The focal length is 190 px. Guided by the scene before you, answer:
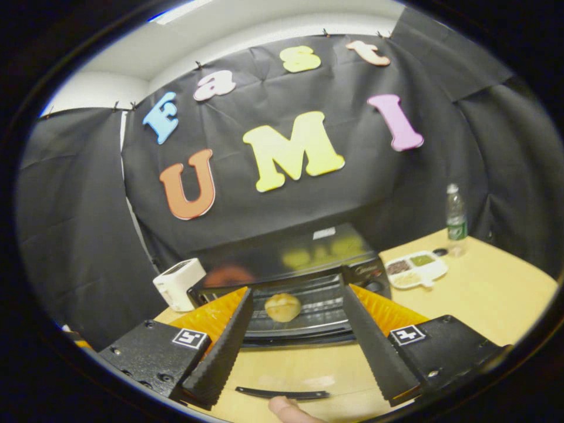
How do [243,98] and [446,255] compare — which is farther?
[243,98]

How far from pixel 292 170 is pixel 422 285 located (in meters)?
0.623

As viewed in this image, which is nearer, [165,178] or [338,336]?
[338,336]

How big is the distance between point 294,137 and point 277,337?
752 millimetres

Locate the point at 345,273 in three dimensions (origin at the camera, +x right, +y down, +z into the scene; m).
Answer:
(0.090, 0.100, 0.243)

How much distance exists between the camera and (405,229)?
2.061 ft

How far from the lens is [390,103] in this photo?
60.1cm

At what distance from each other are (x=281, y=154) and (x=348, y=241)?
521mm

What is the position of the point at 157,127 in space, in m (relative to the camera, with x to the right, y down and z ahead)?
(-0.699, -0.532, 0.772)

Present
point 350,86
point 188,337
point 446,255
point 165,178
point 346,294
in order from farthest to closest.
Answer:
point 165,178 > point 350,86 > point 446,255 > point 346,294 > point 188,337

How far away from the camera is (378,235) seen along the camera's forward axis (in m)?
0.652

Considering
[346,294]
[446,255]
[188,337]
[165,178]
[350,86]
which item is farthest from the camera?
[165,178]

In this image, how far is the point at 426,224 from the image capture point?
0.606 metres

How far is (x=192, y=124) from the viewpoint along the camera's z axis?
0.767m

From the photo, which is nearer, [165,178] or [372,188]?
[372,188]

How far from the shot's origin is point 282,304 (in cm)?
35.8

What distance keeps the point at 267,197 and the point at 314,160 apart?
24.6cm

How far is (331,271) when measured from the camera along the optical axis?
0.815ft

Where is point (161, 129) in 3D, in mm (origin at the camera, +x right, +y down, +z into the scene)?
(-657, -503, 769)

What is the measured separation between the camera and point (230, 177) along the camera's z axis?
0.748 meters

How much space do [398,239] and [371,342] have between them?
702mm

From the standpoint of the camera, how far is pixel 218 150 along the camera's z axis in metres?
0.759

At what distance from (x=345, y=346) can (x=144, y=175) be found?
1.155 meters
